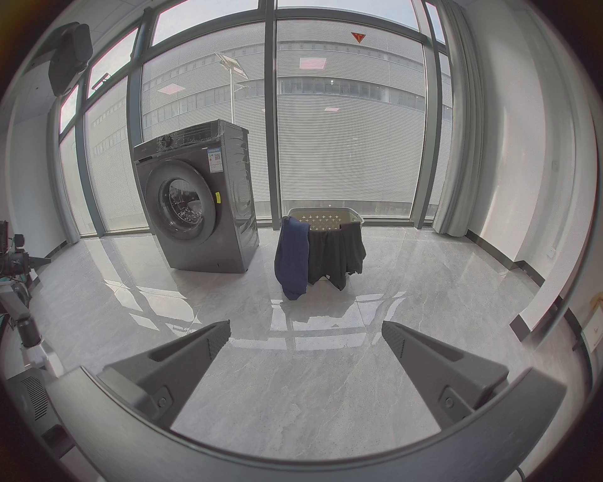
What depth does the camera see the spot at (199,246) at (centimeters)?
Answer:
86.9
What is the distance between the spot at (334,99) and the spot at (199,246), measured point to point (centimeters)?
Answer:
154.7
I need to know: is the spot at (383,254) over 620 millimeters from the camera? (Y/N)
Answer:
Y
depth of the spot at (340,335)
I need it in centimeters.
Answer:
62.0
